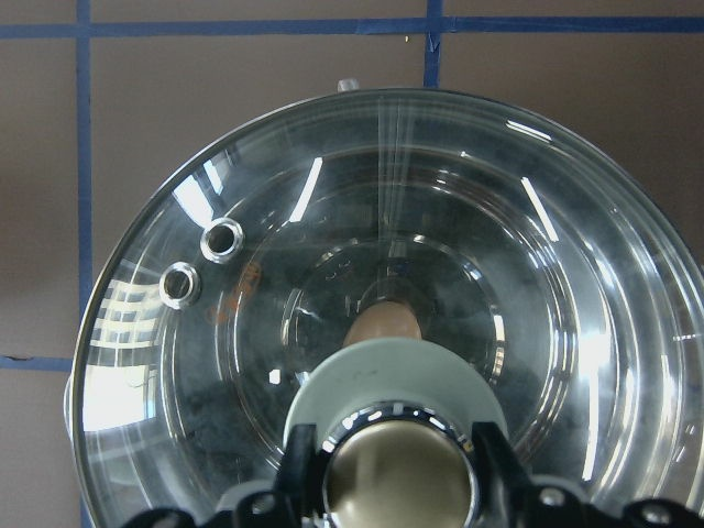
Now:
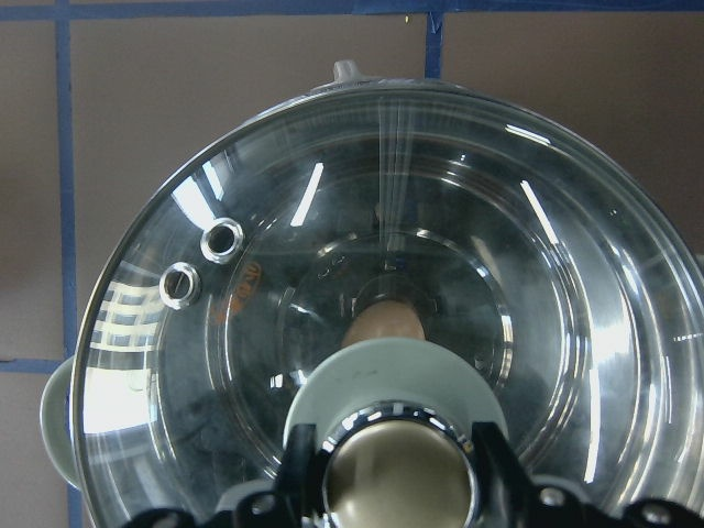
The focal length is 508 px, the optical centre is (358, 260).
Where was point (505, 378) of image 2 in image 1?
[497, 376]
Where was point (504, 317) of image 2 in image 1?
[496, 317]
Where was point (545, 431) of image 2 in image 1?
[534, 425]
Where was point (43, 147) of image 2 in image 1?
[63, 157]
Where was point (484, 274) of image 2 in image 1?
[477, 277]
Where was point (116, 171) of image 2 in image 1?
[131, 179]
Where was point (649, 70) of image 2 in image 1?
[634, 88]
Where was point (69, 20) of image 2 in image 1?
[90, 37]
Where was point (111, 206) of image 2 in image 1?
[127, 212]
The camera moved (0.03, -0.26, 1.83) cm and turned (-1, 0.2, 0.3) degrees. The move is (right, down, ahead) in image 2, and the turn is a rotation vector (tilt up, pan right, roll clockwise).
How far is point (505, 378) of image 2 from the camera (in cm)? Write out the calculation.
In image 1: (497, 376)
Lens distortion: small
Without the rotation = (497, 376) rotated by (1, -0.2, -0.3) degrees = (495, 366)
Parallax in y = 366 − 378 = -12 px
Pixels from centre = 366 − 260 = 106 px
Depth = (focal length × move down − pixels from centre × move ahead) ÷ parallax = (508 × (-0.26) − 106 × 1.83) ÷ (-12) = (-132.08 − 193.98) ÷ (-12) = -326.06 ÷ (-12) = 27.2 cm
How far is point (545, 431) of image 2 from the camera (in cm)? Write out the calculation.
In image 1: (534, 425)
Lens distortion: small
Without the rotation = (534, 425) rotated by (1, -0.2, -0.3) degrees = (532, 414)
Parallax in y = 414 − 431 = -17 px
Pixels from centre = 414 − 260 = 154 px
Depth = (focal length × move down − pixels from centre × move ahead) ÷ parallax = (508 × (-0.26) − 154 × 1.83) ÷ (-17) = (-132.08 − 281.82) ÷ (-17) = -413.9 ÷ (-17) = 24.3 cm
